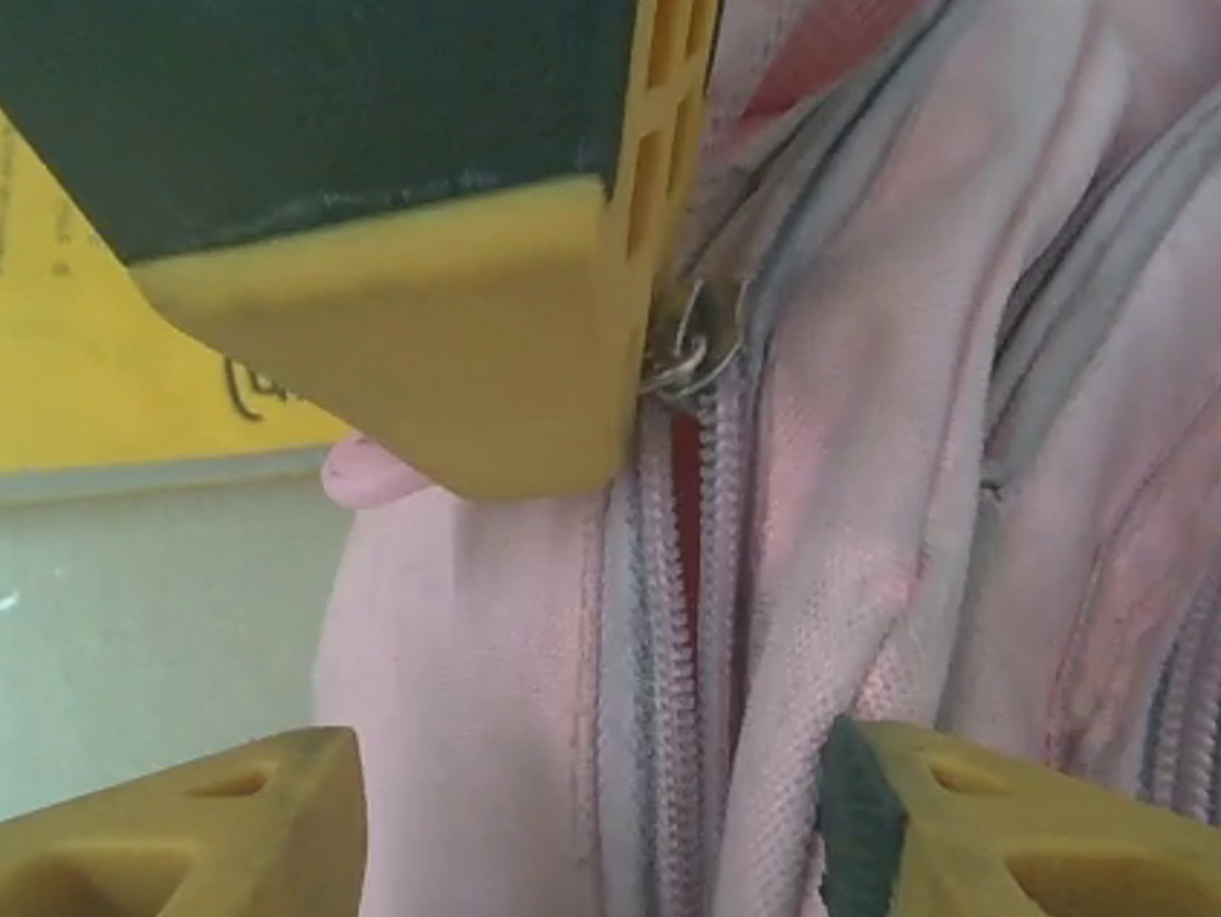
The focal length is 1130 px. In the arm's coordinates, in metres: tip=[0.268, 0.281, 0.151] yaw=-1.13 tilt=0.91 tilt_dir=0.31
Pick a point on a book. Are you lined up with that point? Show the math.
Book: at (39, 386)
Spot straight below the gripper: (505, 859)
Gap right in the image ≈ -0.098 m
Gap up in the image ≈ 0.087 m
Image right, in the arm's axes = (cos(yaw), sin(yaw)) = (cos(-1.13), sin(-1.13)) = (0.427, -0.904)
Image up, in the arm's axes = (-sin(yaw), cos(yaw)) = (0.904, 0.427)
Move = gap right · image right + gap up · image up = -0.098 · (0.427, -0.904) + 0.087 · (0.904, 0.427) = (0.037, 0.126) m
Target = tip + move = (0.268, 0.281) + (0.037, 0.126) = (0.305, 0.407) m
Length of the move = √(0.037² + 0.126²) = 0.131 m
Lined up (within 0.02 m)? 0.131 ≥ 0.02, so no
